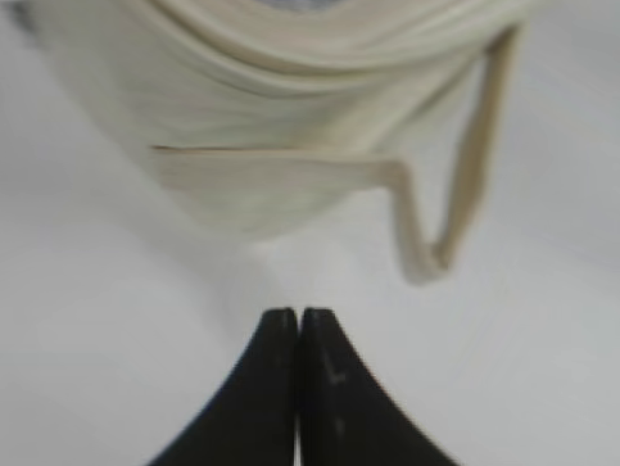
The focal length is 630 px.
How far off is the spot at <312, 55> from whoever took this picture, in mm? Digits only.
141
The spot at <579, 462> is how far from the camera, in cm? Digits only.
26.6
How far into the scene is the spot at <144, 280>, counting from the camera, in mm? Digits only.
254
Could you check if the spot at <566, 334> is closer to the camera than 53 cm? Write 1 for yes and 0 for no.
1
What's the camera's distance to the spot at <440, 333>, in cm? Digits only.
27.1
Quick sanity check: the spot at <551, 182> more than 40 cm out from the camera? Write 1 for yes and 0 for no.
0
